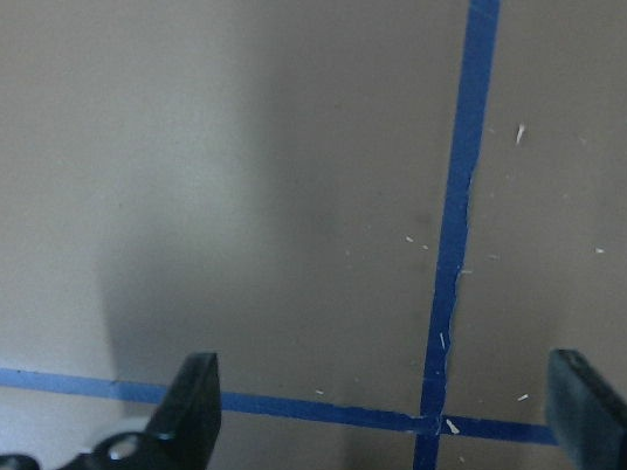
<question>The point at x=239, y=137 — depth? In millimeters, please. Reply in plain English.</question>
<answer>Relative to the camera, the point at x=239, y=137 sits at a depth of 203 mm.</answer>
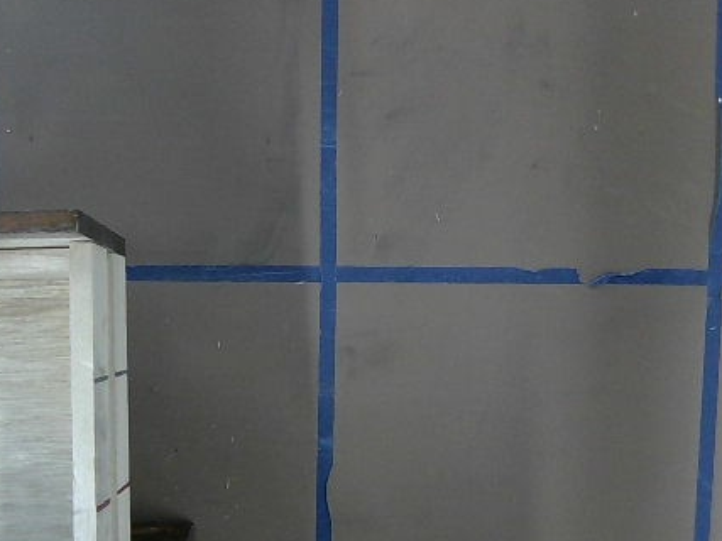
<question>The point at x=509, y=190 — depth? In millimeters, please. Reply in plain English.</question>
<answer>Relative to the camera, the point at x=509, y=190 sits at a depth of 483 mm.</answer>
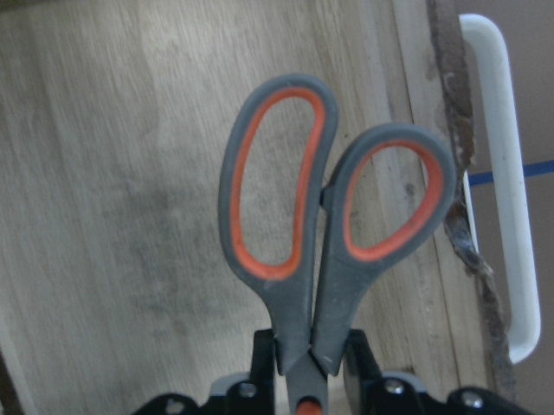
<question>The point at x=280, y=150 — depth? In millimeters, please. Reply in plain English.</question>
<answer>Relative to the camera, the point at x=280, y=150 sits at a depth of 210 mm.</answer>
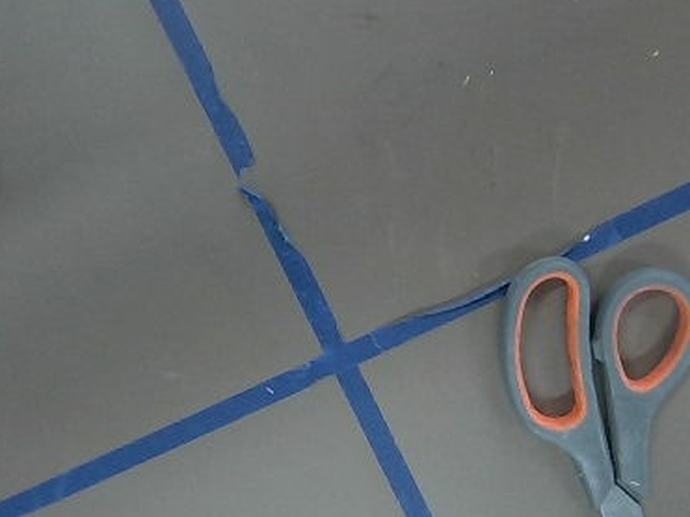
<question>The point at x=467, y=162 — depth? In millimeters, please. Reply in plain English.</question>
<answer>Relative to the camera, the point at x=467, y=162 sits at a depth of 334 mm.</answer>
